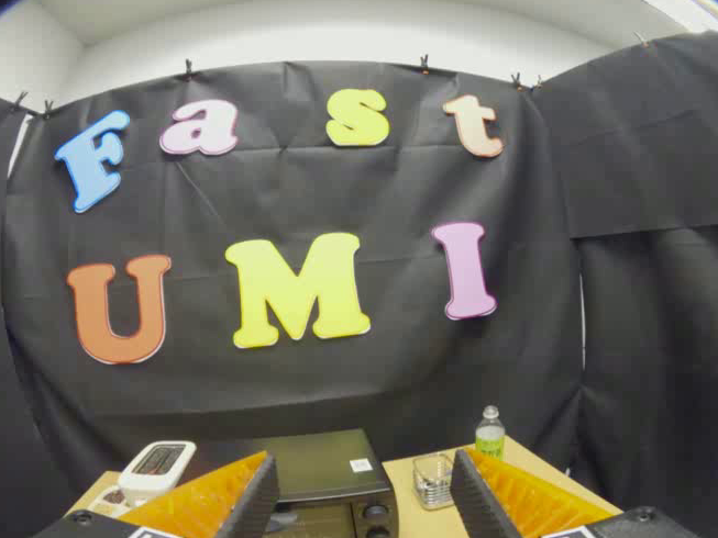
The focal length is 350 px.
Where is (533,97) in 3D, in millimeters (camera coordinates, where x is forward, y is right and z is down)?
(1165, 701, -855)

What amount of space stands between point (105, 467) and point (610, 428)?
5.170ft

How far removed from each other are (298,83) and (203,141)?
391mm

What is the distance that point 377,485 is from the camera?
1.346ft

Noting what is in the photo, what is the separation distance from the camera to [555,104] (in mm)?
1064

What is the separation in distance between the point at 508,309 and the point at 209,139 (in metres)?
1.07

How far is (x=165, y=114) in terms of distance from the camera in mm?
916

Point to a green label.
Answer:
[493, 450]

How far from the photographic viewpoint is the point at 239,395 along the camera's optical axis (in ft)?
2.61

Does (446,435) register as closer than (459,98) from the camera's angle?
Yes

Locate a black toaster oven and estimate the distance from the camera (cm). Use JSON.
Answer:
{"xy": [328, 496], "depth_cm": 38.8}

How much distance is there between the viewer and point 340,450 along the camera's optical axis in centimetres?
53.8

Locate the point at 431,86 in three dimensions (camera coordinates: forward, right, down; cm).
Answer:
(113.6, 25.9, -80.1)

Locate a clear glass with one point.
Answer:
[432, 480]

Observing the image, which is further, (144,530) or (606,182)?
(606,182)

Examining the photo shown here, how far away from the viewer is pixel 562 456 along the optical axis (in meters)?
0.94

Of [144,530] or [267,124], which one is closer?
[144,530]

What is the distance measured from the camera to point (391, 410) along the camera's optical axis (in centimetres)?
87.3

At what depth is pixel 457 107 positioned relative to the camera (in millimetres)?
1104

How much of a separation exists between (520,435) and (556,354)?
1.075 ft
